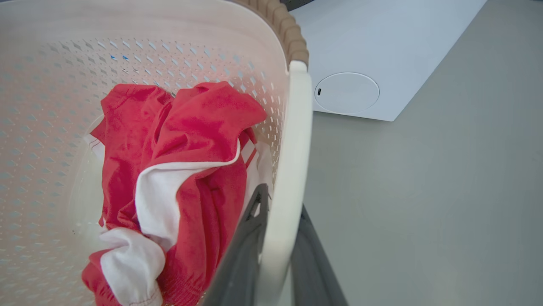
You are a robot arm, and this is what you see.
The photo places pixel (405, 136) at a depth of 15.4 inches.
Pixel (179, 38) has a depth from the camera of 7.0 inches.
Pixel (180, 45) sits 7.2 inches from the camera.
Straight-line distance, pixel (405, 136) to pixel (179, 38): 15.8 inches.
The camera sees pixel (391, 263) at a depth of 14.3 inches.
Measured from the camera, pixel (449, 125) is 14.9 inches away.
